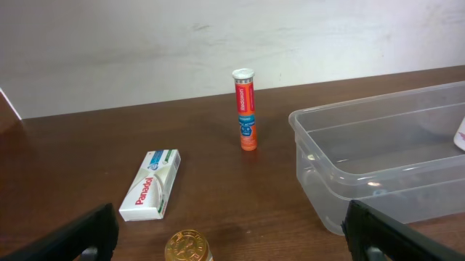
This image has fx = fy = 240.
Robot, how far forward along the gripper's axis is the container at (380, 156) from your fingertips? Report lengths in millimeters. 227 millimeters
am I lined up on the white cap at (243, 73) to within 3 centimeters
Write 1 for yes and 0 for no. 1
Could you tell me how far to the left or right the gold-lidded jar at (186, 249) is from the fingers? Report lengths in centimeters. 4.1 centimeters left
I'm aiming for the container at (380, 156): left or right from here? right
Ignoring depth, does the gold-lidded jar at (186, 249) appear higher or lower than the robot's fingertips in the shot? lower
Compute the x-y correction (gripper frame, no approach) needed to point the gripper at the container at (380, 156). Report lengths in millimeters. 220 millimeters right; 116 millimeters down
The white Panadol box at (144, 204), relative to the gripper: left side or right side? left
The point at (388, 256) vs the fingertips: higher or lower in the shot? lower
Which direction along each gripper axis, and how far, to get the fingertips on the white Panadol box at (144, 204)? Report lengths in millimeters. 111 millimeters left; 140 millimeters down; 153 millimeters forward
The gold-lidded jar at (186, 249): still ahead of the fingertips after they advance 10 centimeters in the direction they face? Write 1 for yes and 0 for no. 0
